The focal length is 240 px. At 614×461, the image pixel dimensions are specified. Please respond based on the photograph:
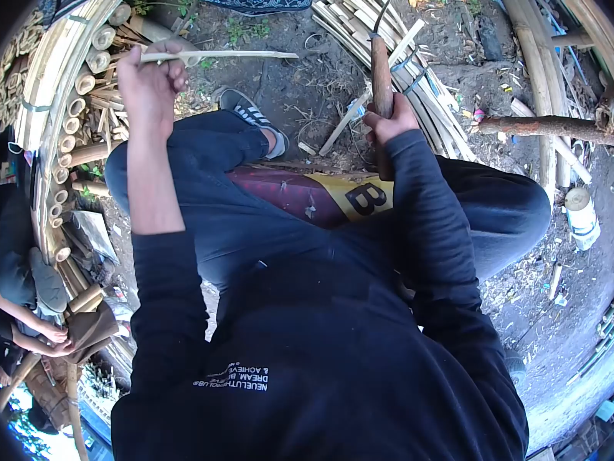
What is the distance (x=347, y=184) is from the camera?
1.601ft

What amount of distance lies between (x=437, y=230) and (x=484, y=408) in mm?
222

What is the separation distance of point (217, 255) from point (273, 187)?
0.187 meters

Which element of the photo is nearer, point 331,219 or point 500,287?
point 331,219

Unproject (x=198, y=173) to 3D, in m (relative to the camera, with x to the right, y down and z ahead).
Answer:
(-0.182, -0.095, 0.358)

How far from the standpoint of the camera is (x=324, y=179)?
48.7cm

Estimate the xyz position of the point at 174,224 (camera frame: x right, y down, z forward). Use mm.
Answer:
(-167, -8, 265)

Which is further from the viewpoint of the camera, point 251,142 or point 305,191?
point 251,142

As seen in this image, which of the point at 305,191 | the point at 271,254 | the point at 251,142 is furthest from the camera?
the point at 251,142

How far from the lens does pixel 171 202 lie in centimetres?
25.6

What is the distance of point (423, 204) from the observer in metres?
0.278

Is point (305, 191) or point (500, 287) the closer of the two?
point (305, 191)

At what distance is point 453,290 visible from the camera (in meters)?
0.261

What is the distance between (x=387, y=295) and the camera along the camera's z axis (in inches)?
11.27

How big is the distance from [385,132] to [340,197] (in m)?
0.210

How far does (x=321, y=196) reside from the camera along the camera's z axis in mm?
481

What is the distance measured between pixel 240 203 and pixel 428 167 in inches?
11.60

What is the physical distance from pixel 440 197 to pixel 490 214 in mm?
104

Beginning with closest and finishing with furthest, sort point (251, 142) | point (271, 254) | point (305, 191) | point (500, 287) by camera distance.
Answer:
point (271, 254)
point (305, 191)
point (251, 142)
point (500, 287)

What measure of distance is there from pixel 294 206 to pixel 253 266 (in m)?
0.170

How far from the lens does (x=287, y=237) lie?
391 millimetres

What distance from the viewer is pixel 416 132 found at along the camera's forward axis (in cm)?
27.2

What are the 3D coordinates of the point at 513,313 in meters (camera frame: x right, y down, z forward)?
(1.131, 0.450, 0.865)
